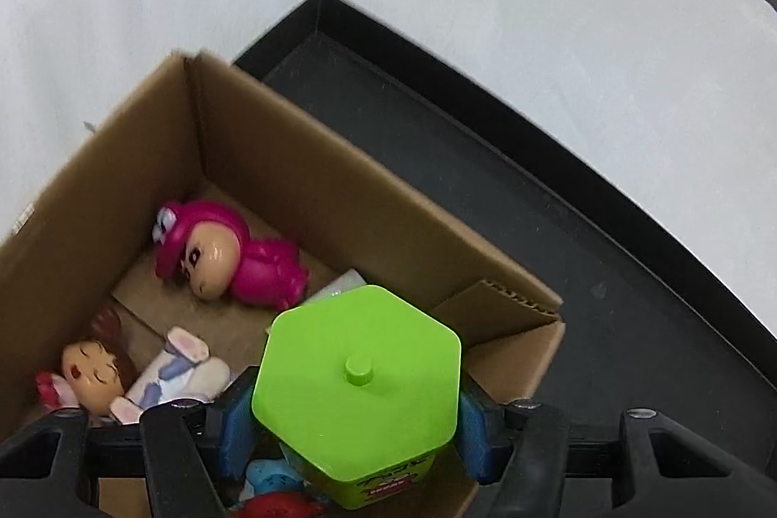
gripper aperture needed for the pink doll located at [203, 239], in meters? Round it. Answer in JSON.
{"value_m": 0.03}
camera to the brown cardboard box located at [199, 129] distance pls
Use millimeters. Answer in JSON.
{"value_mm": 206}
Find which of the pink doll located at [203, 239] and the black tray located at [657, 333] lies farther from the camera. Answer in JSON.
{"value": "black tray"}
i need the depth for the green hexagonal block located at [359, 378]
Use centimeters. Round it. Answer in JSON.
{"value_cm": 12}
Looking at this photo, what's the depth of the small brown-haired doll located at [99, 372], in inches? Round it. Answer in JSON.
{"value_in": 7}
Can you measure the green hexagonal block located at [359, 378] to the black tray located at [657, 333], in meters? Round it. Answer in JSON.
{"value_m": 0.24}
